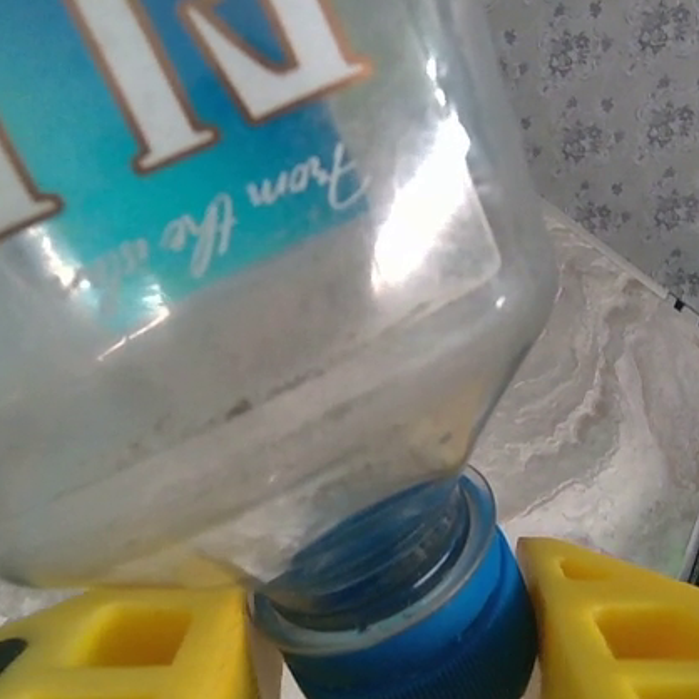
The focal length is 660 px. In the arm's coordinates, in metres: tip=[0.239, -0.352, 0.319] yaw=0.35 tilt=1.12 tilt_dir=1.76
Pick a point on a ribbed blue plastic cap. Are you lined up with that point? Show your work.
Ribbed blue plastic cap: at (454, 671)
Where the gripper would land if it went straight down: (395, 575)
Offset right in the picture ~ 0.000 m
Offset up in the picture ~ -0.016 m
Picture right, in the arm's axes = (cos(yaw), sin(yaw)) = (cos(0.35), sin(0.35)) = (0.939, 0.343)
Picture up, in the arm's axes = (-sin(yaw), cos(yaw)) = (-0.343, 0.939)
Move = offset right * picture right + offset up * picture up = 0.000 * (0.939, 0.343) + (-0.016) * (-0.343, 0.939) = (0.005, -0.015) m
Target = tip + move = (0.239, -0.352) + (0.005, -0.015) = (0.244, -0.367) m
Distance to move = sqrt(0.005**2 + (-0.015)**2) = 0.016 m
Lined up (within 0.02 m)? 0.016 < 0.02, so yes
